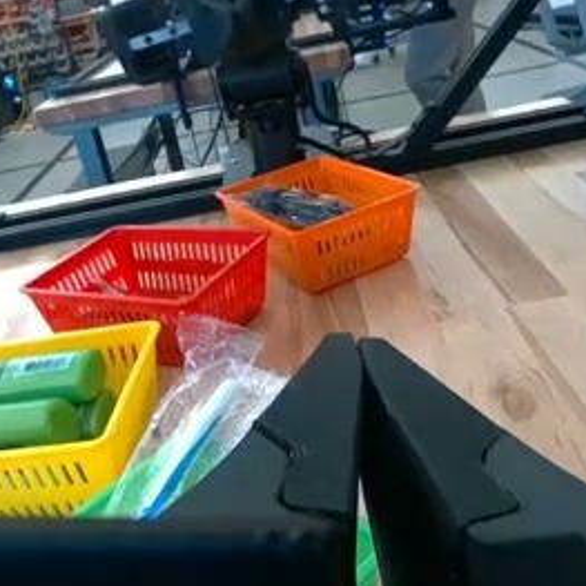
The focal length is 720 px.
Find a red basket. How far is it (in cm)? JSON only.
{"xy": [148, 272], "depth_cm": 58.0}
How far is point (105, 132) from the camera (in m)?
2.159
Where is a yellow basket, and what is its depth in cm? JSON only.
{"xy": [34, 482], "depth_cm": 33.9}
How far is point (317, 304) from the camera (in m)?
0.522
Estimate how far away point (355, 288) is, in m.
0.532
